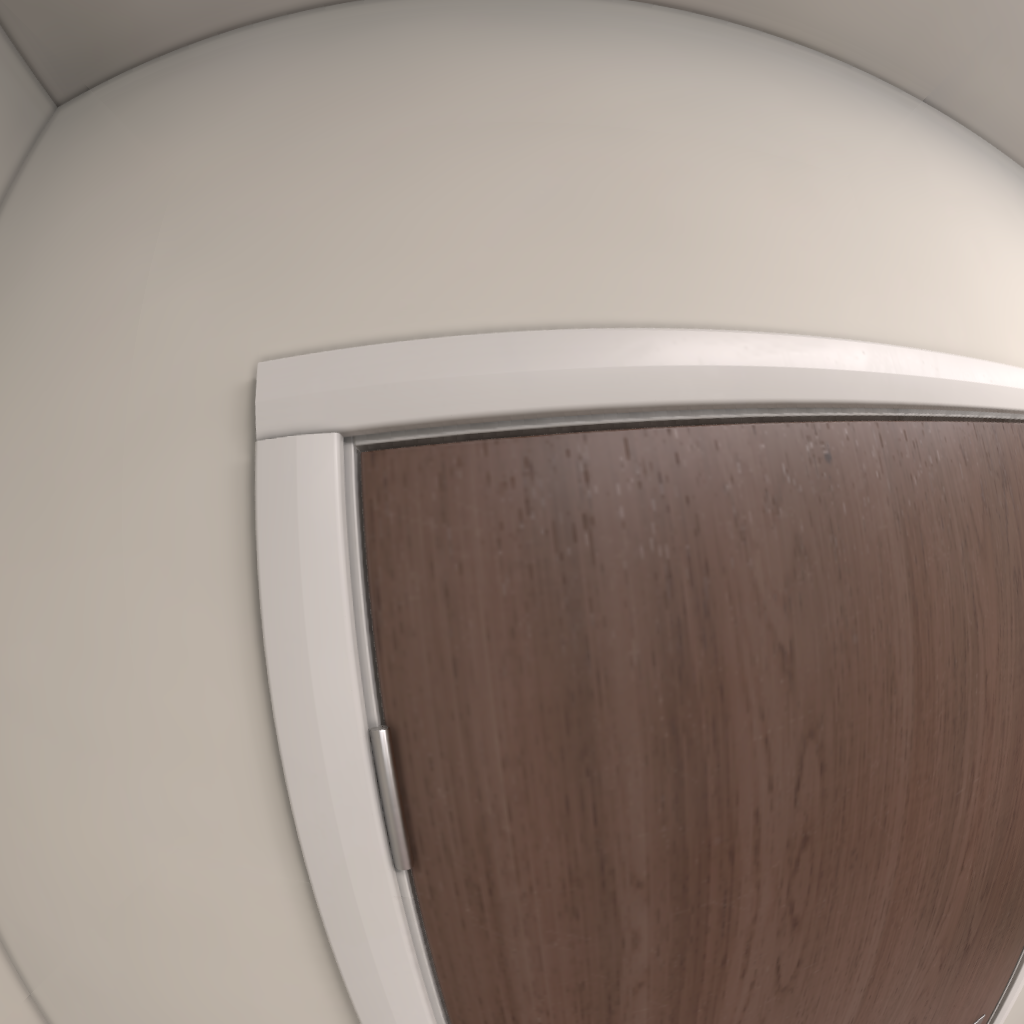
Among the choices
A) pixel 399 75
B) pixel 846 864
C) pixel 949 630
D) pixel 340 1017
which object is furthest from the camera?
pixel 399 75

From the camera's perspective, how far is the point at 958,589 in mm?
289

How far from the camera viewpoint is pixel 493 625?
0.864ft

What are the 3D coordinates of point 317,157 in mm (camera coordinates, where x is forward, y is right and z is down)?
(305, -155, -283)

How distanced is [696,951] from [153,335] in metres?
0.582

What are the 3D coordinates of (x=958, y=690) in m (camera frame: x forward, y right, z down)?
(0.276, 0.372, 0.149)

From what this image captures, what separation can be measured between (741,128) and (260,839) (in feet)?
2.279

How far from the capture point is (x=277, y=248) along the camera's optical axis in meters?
0.289

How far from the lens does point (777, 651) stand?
27.1cm

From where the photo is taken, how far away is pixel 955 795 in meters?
0.261

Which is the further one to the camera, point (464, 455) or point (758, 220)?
point (758, 220)

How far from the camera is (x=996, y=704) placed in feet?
0.907

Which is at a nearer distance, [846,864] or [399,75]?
[846,864]

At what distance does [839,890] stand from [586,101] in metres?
0.691

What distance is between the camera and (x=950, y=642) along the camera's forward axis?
0.281 m

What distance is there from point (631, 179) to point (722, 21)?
0.464 meters

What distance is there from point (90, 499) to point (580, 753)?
0.357 metres

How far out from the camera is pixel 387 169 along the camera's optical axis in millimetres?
305

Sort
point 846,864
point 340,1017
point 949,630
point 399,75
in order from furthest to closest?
point 399,75
point 949,630
point 846,864
point 340,1017

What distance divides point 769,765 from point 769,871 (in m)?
0.088

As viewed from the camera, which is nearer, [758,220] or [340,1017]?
[340,1017]

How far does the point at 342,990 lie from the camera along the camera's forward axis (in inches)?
8.38

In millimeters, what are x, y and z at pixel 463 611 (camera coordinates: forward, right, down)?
(263, -26, 54)
